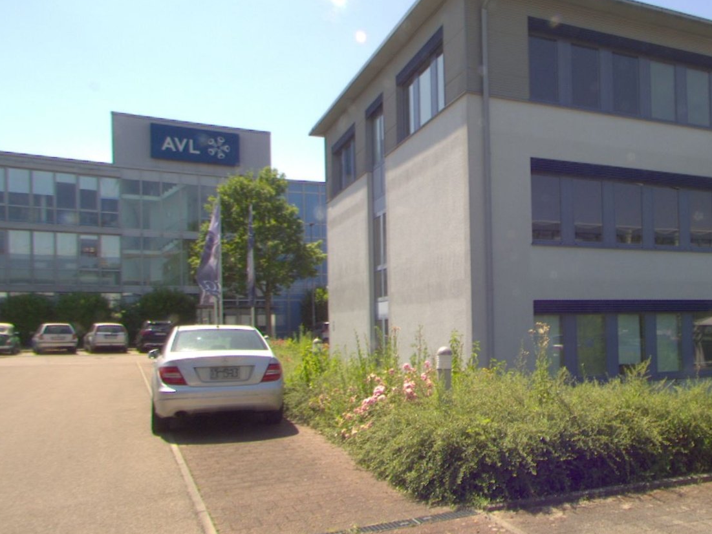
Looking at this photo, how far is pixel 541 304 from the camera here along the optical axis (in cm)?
1422

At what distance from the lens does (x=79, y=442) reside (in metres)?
8.59

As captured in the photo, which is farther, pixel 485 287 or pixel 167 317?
pixel 167 317

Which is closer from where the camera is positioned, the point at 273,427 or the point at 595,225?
the point at 273,427

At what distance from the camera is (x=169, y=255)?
47303 mm

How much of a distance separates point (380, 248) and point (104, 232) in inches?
1120

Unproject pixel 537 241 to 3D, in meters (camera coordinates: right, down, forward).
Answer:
(4.26, -0.60, 14.55)

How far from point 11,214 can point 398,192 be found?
32.1 meters

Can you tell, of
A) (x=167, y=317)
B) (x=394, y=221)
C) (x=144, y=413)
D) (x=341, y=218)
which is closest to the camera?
(x=144, y=413)

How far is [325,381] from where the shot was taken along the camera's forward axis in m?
10.2

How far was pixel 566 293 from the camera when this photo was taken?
14.4m

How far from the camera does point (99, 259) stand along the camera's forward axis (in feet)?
145

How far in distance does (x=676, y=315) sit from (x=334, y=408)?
1097 centimetres

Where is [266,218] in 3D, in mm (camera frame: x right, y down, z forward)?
(-5390, -2877, 41436)

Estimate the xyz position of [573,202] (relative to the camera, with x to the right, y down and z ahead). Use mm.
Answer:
(5282, -1547, 14908)

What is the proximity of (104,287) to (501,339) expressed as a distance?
35.5 m

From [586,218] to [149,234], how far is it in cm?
3580

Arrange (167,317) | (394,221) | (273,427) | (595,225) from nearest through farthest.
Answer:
(273,427) < (595,225) < (394,221) < (167,317)

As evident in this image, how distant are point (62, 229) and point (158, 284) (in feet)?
23.6

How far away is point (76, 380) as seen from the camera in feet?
59.4

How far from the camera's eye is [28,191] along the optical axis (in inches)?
1693

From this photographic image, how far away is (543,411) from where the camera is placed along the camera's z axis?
6.15m

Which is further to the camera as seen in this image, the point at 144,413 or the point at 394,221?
the point at 394,221
